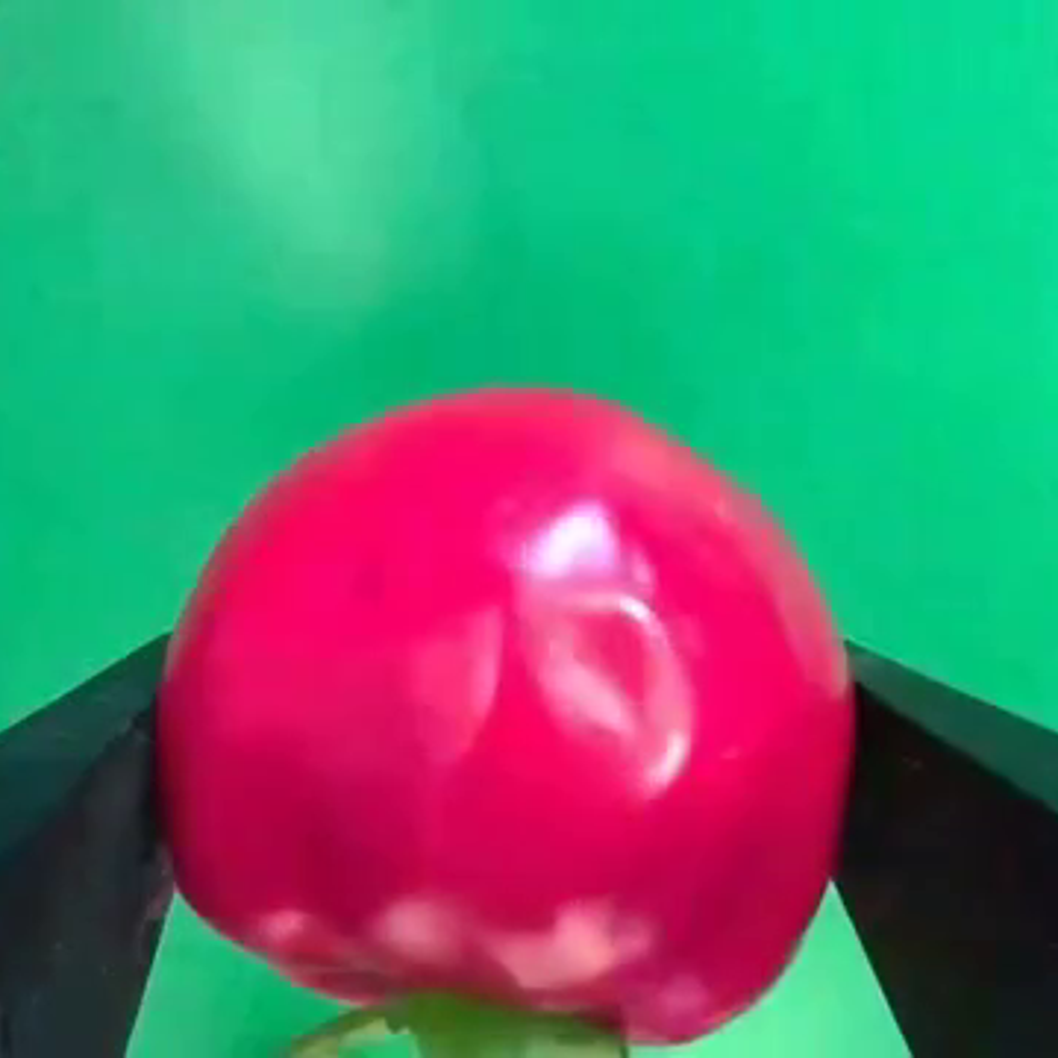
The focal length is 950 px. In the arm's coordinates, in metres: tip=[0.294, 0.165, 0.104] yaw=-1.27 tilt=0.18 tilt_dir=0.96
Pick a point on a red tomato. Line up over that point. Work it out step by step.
Red tomato: at (506, 700)
Going straight down, the gripper lands at: (524, 691)
Offset right in the picture ≈ -0.001 m
Offset up in the picture ≈ 0.010 m
Picture right, in the arm's axes = (cos(yaw), sin(yaw)) = (cos(-1.27), sin(-1.27)) = (0.296, -0.955)
Picture up, in the arm's axes = (-sin(yaw), cos(yaw)) = (0.955, 0.296)
Move = offset right × picture right + offset up × picture up = -0.001 × (0.296, -0.955) + 0.010 × (0.955, 0.296) = (0.009, 0.004) m
Target = tip + move = (0.294, 0.165) + (0.009, 0.004) = (0.303, 0.169) m
Distance to move = √(0.009² + 0.004²) = 0.010 m
Lined up before the move (within 0.02 m)? 0.010 < 0.02, so yes
